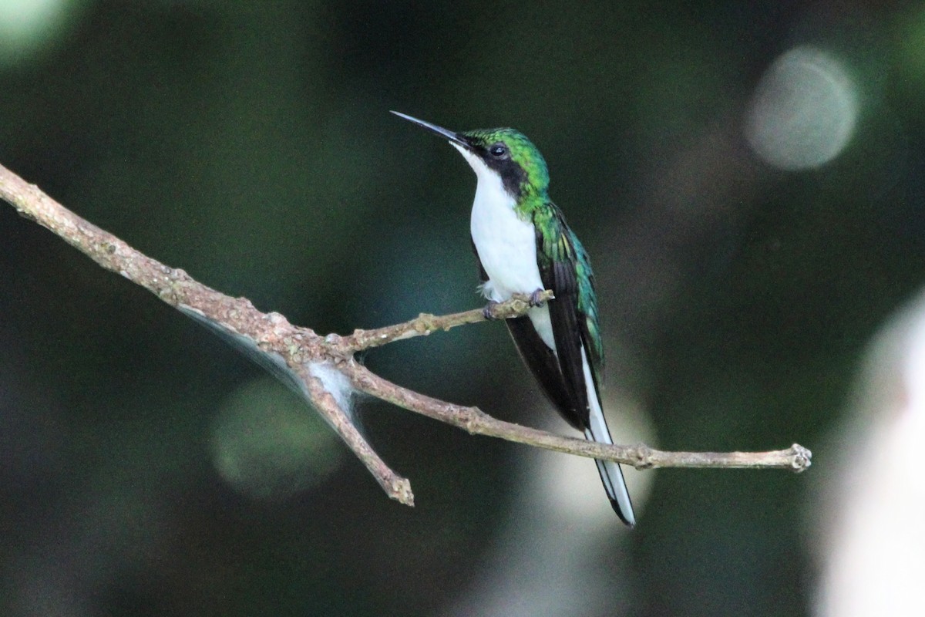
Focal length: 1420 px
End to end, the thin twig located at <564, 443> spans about 9 centimetres.
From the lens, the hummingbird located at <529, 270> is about 32 centimetres away.
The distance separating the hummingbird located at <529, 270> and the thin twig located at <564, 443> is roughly 6 centimetres.
